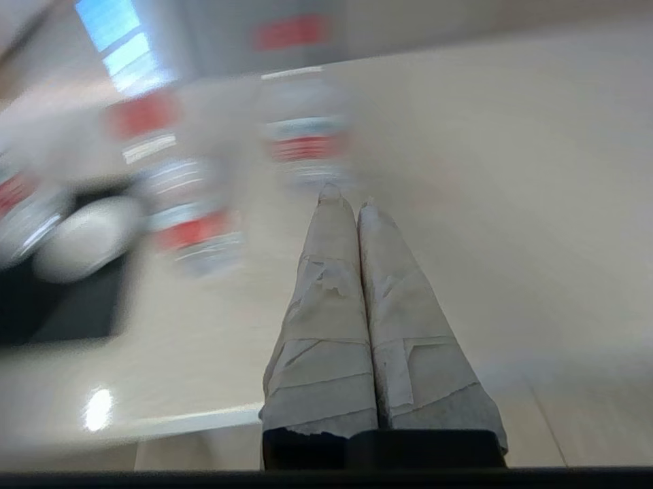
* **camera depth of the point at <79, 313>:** 47 centimetres.
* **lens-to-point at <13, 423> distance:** 40 centimetres.
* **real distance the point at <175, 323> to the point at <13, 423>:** 17 centimetres.
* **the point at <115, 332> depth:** 46 centimetres.
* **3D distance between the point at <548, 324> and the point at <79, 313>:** 49 centimetres.
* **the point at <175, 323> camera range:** 46 centimetres.
